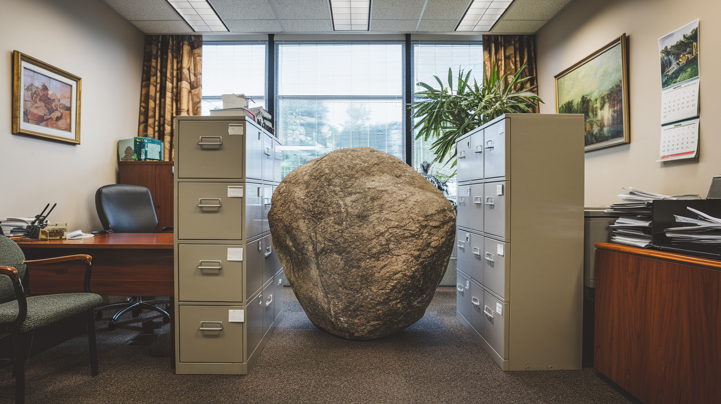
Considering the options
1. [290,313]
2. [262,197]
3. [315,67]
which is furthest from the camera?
[315,67]

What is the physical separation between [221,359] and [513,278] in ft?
5.57

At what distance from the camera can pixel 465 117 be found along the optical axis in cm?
350

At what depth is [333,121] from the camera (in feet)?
15.1

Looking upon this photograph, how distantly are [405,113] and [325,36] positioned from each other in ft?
4.59

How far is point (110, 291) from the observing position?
2.09 m

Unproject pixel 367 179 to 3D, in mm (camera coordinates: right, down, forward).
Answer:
(47, -144, 2285)

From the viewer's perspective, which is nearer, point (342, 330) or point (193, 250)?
point (193, 250)

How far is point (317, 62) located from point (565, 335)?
13.0 feet

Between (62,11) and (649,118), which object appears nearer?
(649,118)

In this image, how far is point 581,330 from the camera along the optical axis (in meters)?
2.05

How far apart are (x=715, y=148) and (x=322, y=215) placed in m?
2.39

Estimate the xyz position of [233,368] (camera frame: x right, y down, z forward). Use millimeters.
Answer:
(-706, 922, 2004)

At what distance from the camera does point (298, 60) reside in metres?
4.57

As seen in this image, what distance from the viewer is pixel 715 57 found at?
214 cm

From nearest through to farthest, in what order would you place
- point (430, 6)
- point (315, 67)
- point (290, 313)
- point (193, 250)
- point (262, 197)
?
point (193, 250) → point (262, 197) → point (290, 313) → point (430, 6) → point (315, 67)

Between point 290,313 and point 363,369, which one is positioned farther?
point 290,313

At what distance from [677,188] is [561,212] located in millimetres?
1064

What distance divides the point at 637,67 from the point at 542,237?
1811mm

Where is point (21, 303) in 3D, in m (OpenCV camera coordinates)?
(-1.48, 0.45, 1.58)

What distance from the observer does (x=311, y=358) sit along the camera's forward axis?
7.27ft

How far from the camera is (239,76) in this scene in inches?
181

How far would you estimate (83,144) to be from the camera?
3348mm
